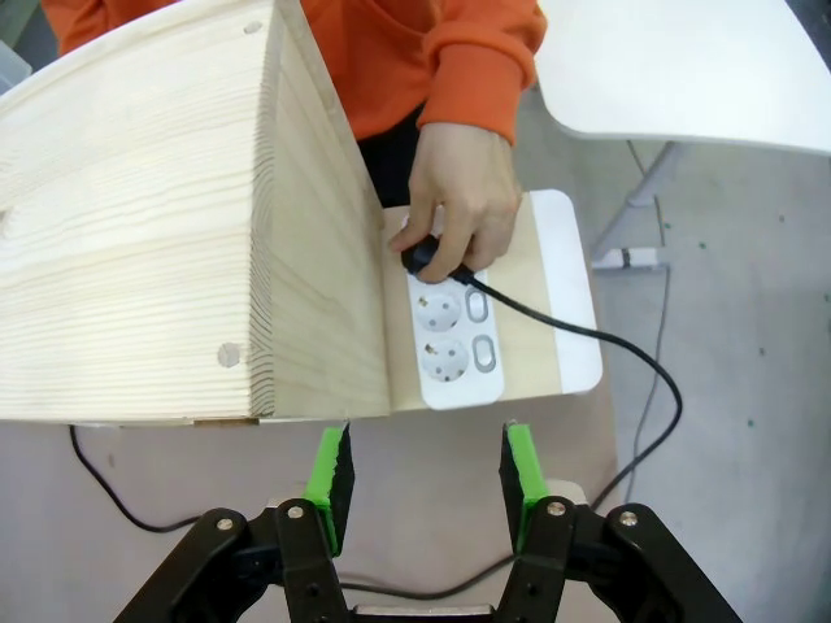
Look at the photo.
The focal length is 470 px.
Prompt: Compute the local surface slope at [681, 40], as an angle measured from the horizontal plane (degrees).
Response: 0

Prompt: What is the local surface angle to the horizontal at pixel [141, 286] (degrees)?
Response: 1

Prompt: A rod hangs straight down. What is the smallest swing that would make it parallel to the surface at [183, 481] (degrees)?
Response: 90

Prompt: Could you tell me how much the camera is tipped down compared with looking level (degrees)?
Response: 76

